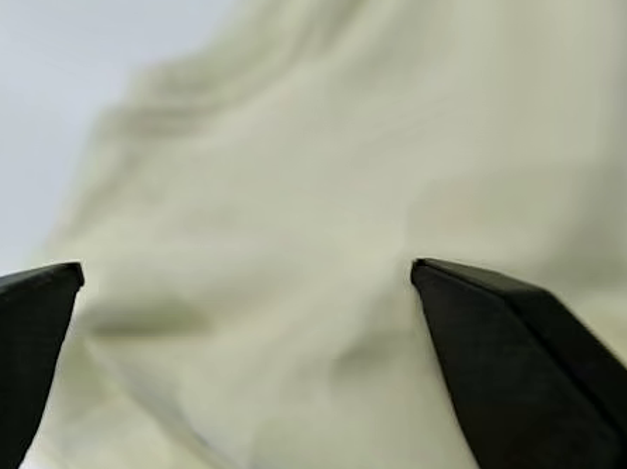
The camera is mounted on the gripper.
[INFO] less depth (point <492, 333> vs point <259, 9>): point <492, 333>
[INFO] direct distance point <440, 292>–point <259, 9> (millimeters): 128
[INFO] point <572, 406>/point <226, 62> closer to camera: point <572, 406>
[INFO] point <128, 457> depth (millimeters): 100
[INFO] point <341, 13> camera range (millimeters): 151
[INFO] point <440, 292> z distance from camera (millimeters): 84
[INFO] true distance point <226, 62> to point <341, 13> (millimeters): 42
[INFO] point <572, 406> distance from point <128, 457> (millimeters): 97
